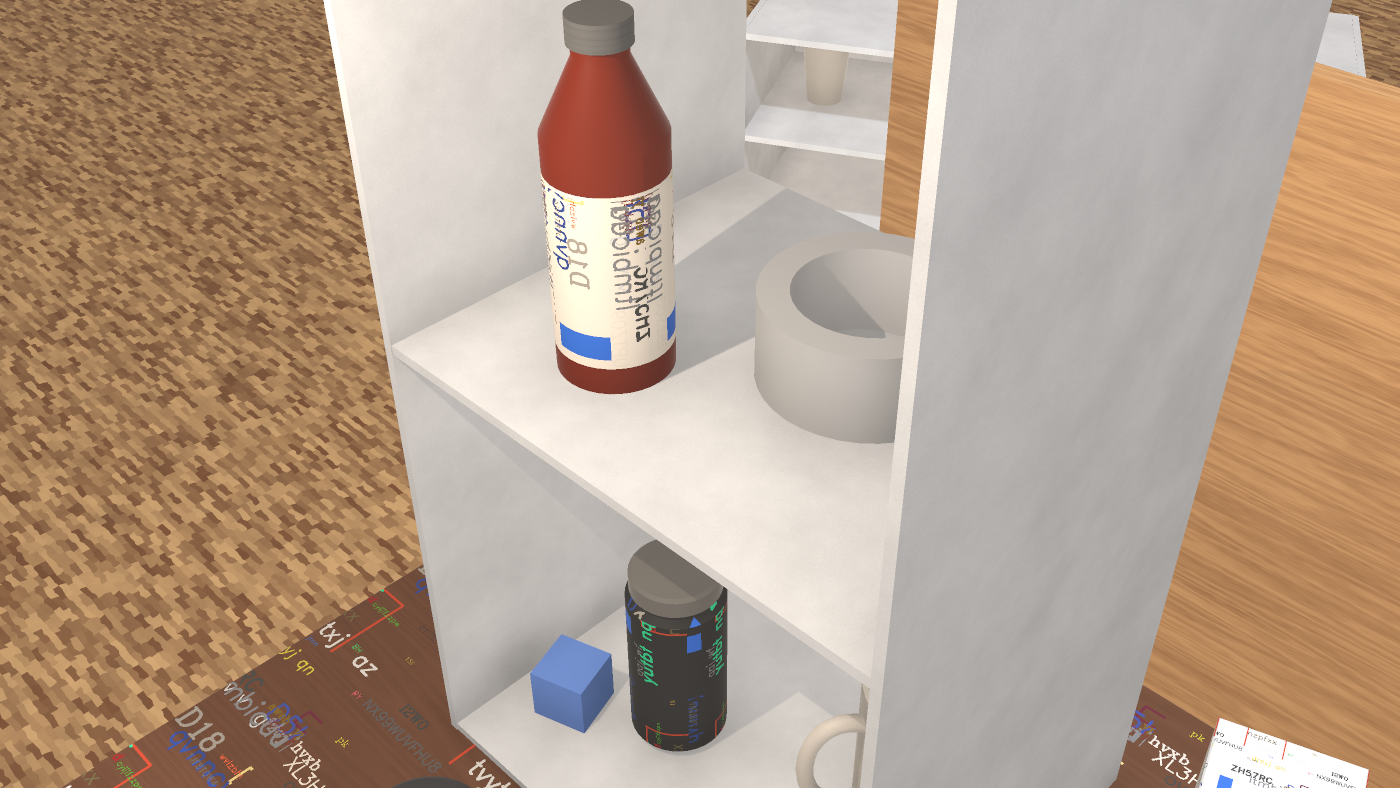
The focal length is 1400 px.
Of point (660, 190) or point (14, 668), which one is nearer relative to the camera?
point (660, 190)

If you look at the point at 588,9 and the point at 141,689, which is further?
the point at 141,689

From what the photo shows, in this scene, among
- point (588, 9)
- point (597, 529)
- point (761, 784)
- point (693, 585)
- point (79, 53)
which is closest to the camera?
point (588, 9)

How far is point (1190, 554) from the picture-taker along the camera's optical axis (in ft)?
3.899

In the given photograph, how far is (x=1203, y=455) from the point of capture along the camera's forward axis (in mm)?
697

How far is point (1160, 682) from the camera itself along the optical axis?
50.45 inches

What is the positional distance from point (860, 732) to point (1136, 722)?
227mm

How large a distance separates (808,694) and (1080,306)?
1.512 feet

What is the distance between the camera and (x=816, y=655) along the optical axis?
93.1 cm

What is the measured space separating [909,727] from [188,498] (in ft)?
5.679

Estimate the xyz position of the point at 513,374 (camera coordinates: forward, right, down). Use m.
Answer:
(0.689, -0.092, -0.010)

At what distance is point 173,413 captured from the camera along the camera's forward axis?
224.1cm

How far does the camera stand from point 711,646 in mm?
816

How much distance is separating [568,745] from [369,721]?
0.433 feet

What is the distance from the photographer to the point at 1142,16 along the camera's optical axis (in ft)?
1.460

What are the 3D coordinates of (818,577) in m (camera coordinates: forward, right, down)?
(0.577, 0.049, 0.075)

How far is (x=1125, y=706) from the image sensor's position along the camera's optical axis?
79.8 cm
